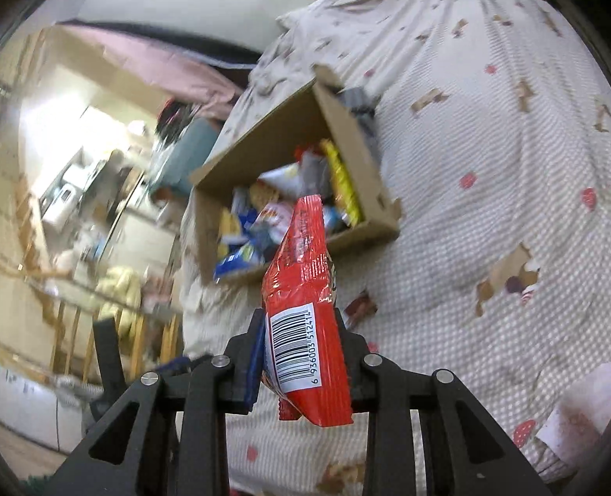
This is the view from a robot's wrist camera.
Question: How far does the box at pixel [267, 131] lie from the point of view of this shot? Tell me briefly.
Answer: Around 301 mm.

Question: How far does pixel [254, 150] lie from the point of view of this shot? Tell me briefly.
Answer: Around 333 mm.

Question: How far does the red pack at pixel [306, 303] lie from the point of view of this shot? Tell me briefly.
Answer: Around 90 mm.

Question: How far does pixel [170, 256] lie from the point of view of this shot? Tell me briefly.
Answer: Around 2523 mm.

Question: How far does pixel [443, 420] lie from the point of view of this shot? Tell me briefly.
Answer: Around 46 mm.

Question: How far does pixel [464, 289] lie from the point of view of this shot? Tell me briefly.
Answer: Around 179 mm.

